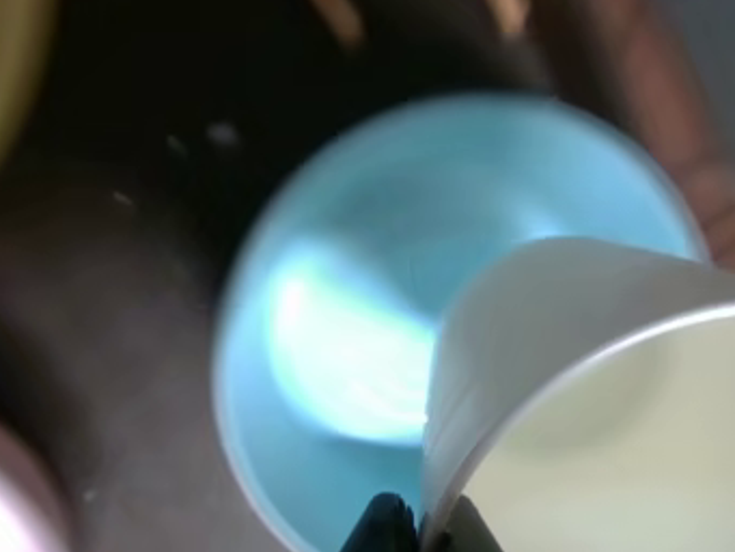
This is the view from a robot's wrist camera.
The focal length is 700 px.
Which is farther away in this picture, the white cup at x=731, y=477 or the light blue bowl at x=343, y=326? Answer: light blue bowl
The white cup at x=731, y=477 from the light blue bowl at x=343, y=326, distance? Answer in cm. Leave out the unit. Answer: 10.2
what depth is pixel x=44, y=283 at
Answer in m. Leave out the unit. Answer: 0.181
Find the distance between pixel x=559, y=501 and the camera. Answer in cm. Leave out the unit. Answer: 14.3
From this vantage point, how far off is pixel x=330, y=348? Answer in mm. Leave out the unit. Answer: 192
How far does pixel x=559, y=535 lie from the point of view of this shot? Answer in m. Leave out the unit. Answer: 0.137
